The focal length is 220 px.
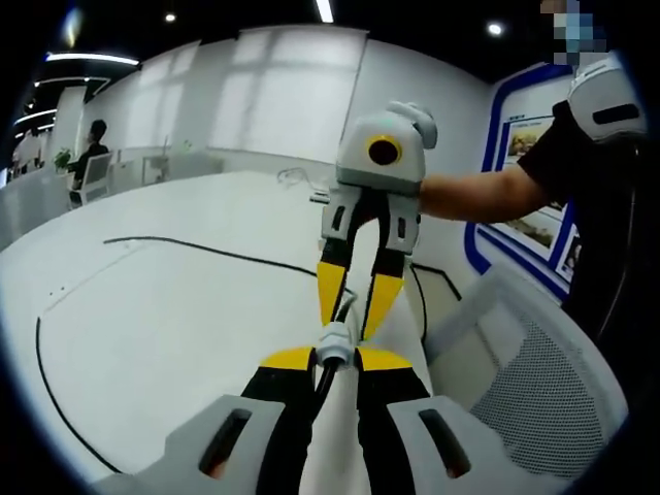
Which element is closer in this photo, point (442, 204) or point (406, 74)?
point (442, 204)

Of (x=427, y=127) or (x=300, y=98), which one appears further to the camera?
(x=300, y=98)

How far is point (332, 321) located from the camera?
0.480 feet

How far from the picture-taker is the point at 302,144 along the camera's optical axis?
84.09 inches

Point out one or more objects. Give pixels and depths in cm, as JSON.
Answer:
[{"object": "gland", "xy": [334, 342], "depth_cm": 10.7}]

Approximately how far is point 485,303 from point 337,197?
24.4 centimetres

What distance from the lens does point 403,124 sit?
0.146m

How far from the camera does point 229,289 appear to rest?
312 mm

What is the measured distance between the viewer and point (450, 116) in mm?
1779

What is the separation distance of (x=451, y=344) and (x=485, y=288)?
95 mm

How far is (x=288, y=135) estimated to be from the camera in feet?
6.919

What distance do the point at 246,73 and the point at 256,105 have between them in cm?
52.0

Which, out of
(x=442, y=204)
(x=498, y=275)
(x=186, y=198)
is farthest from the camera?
(x=186, y=198)

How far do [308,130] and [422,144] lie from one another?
2283 millimetres

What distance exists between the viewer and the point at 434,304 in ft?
6.184

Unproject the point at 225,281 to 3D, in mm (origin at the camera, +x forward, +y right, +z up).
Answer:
(329, -181, -52)

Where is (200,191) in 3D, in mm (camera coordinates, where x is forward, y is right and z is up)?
(847, -618, 269)

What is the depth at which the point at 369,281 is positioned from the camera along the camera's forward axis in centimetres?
44.5
